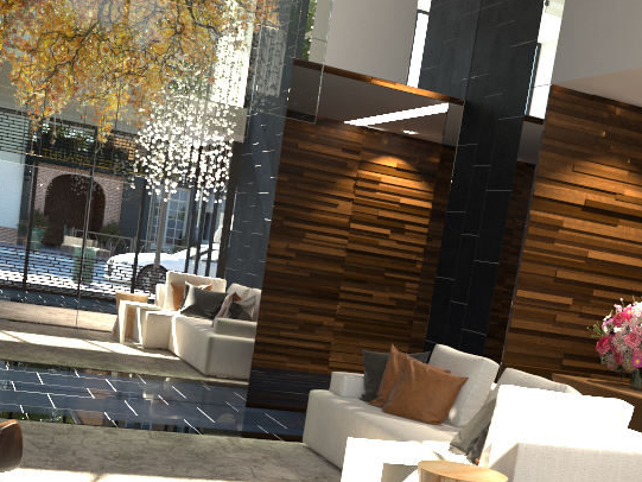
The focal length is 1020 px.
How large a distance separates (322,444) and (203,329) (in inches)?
79.2

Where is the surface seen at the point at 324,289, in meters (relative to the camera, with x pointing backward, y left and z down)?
(-11.68, -0.04, 0.55)

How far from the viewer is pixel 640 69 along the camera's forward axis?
6.70 metres

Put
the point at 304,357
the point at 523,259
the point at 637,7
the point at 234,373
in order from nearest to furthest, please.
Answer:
the point at 637,7, the point at 523,259, the point at 234,373, the point at 304,357

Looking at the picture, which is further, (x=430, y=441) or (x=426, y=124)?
(x=426, y=124)

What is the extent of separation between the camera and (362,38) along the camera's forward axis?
339 inches

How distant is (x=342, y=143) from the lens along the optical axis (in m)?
11.7

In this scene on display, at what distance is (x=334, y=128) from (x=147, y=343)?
14.3 feet

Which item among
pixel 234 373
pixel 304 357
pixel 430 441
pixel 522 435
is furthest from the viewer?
pixel 304 357

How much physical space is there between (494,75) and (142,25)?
114 inches

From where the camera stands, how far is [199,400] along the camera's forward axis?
326 inches

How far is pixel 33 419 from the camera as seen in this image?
663 cm

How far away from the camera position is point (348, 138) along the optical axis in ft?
38.5

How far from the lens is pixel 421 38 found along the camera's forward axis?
8796mm

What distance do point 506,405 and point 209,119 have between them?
434 cm

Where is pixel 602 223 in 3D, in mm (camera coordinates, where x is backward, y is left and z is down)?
(-7850, -2152, -132)

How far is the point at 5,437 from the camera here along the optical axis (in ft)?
12.6

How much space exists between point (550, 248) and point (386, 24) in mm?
2341

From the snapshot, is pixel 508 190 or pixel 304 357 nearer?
pixel 508 190

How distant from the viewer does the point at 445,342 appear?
28.0ft

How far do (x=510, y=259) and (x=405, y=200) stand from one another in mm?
4272

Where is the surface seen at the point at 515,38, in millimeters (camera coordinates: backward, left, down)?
(-8282, -1524, -1545)

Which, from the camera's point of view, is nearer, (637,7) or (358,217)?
(637,7)
